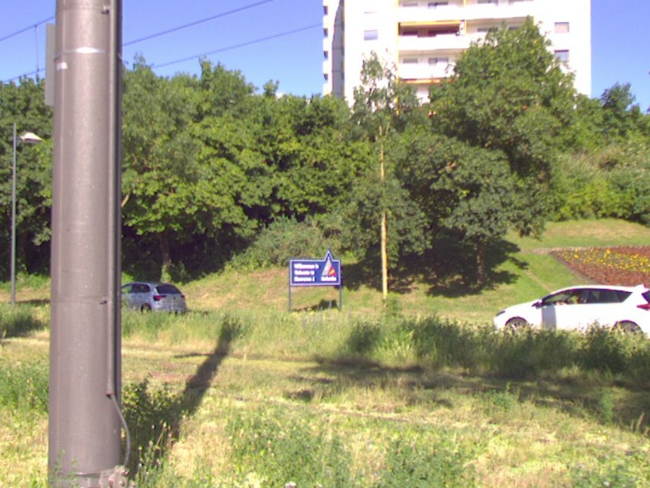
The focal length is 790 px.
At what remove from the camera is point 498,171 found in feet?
95.2

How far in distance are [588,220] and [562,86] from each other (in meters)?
6.56

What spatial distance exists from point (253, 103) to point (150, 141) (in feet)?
90.1

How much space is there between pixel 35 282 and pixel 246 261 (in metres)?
14.9

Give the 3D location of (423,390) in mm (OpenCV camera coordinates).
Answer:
(1113, 1628, 9156)

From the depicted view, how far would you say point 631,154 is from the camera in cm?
4319

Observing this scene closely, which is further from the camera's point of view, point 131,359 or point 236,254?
point 236,254

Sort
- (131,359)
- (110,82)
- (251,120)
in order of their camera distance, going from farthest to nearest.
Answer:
(251,120)
(131,359)
(110,82)

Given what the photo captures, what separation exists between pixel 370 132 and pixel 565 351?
7.29m

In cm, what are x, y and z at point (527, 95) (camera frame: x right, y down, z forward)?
(754, -540, 3069)

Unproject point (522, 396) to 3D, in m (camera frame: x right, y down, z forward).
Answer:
(2.09, 1.58, 8.64)

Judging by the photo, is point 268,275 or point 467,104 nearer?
point 467,104

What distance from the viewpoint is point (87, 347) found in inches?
576

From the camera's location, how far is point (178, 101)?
21530 mm

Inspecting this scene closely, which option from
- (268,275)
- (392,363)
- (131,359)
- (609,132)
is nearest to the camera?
(392,363)

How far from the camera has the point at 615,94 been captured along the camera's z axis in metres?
50.1

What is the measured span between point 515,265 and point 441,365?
972 inches

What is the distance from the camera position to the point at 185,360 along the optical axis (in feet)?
39.9

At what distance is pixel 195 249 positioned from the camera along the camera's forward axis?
4433cm

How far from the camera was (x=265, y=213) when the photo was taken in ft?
136

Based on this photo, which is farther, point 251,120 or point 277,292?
point 251,120

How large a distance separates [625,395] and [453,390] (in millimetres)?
1784

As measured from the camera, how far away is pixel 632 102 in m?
49.9
